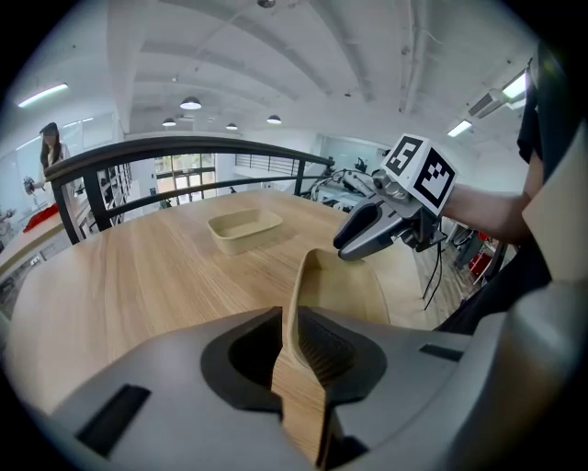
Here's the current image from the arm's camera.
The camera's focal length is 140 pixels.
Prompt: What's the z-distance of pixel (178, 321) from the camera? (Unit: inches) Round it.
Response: Its depth is about 6 inches.

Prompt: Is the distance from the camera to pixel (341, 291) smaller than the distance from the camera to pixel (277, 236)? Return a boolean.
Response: true

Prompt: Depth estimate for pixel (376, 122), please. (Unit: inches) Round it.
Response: The depth is 139 inches.

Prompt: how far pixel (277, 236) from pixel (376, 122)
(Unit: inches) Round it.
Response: roughly 229 inches

